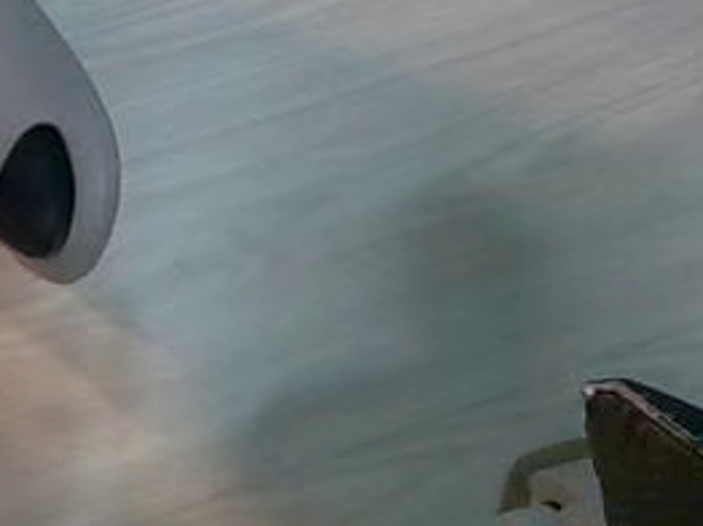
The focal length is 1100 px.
<question>For the point at (x=92, y=436) and the pale wood floor at (x=390, y=138), whose distance to the camera is larger?</question>
<answer>The pale wood floor at (x=390, y=138)</answer>
<question>distance from the point at (x=385, y=479) to the point at (x=331, y=385), in inches?</question>
<answer>2.1 in</answer>
<question>Taking depth into account, what's the distance between the pale wood floor at (x=390, y=138) and the point at (x=20, y=213), in inches?</question>
<answer>8.8 in</answer>
<question>Tell me the distance between the point at (x=478, y=114) and the point at (x=92, y=436). (Unit: inches)</question>
<answer>11.2 in</answer>
<question>Would you say the point at (x=478, y=114) is behind the point at (x=20, y=213), depth-wise, from the camera's view? True or false?</question>
<answer>True</answer>
<question>How far away from the viewer does the point at (x=285, y=218) sit, in inches?</question>
<answer>23.6 in</answer>
